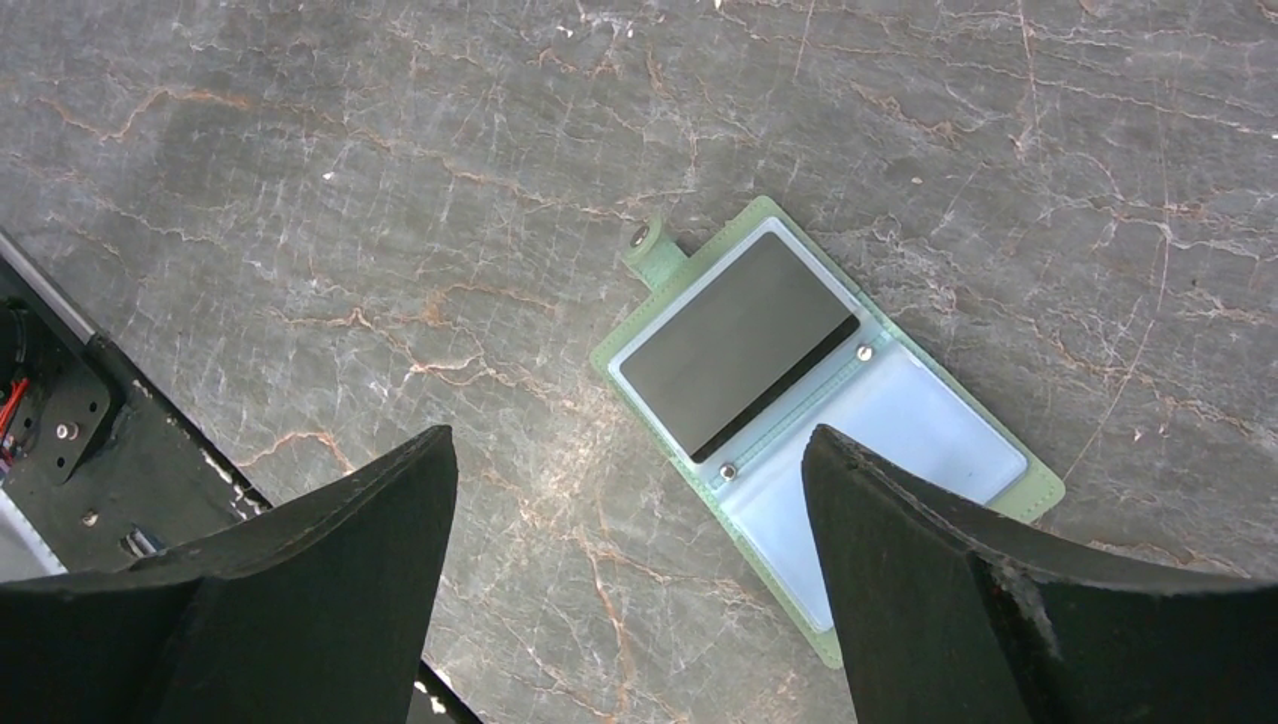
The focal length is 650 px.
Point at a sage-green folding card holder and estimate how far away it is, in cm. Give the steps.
Location: (867, 385)
Edge pixels: (692, 487), (897, 327)
Size in the image = √((897 - 692)² + (487 - 327)²) = 260 px
Real size ≈ 10.2 cm
Depth = focal length · real size / size in the image = 650 · 10.2 / 260 = 25.5 cm
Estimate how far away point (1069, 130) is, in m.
0.242
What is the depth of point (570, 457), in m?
0.293
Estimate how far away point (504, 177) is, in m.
0.317
